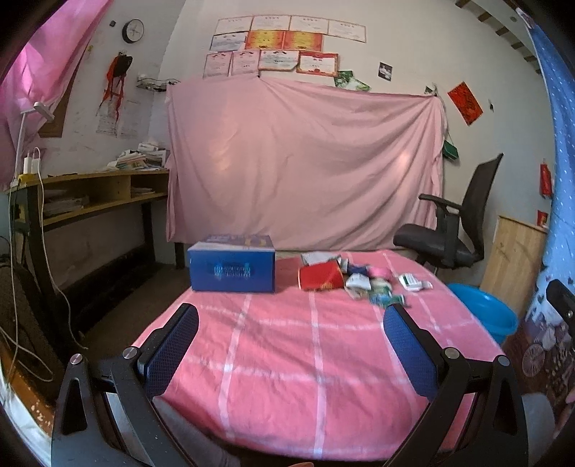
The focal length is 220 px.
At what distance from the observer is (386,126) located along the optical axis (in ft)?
3.839

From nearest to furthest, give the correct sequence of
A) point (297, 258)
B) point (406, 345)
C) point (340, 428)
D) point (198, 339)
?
point (406, 345) → point (340, 428) → point (198, 339) → point (297, 258)

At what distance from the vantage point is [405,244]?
2.843 ft

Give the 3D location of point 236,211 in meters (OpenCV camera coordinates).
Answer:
(-0.326, -0.194, 1.339)

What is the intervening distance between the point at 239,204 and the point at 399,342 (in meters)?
1.324

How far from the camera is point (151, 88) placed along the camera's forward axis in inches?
41.13

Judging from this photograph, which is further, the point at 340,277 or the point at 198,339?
the point at 340,277

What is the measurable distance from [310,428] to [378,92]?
64.26 inches

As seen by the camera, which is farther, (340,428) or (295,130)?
(295,130)

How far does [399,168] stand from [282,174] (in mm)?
755

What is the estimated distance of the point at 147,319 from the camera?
929mm

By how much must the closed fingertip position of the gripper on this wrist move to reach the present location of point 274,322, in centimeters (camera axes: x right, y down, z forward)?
(-2.0, 7.5, 16.2)

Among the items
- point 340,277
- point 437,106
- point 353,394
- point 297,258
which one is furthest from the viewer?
point 437,106

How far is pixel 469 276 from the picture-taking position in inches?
56.34

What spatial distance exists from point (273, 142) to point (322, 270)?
1.080m

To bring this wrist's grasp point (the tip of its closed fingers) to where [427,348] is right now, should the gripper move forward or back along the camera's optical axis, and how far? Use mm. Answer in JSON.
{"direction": "back", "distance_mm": 66}

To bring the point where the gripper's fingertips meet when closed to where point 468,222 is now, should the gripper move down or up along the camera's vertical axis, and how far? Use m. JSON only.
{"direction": "up", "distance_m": 0.138}

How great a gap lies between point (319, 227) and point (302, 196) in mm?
219

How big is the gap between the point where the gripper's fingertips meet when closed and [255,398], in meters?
0.138

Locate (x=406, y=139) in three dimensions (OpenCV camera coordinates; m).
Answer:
(0.780, -0.682, 1.186)

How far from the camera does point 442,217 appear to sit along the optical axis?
1108 mm

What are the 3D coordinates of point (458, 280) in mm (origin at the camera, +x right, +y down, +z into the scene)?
(1439, 318, 1448)

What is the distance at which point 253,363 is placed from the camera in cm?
21.7

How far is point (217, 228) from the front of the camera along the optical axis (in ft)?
4.481

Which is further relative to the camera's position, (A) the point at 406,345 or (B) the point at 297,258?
(B) the point at 297,258

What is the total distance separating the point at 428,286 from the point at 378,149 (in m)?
1.109

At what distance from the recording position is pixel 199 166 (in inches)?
49.12
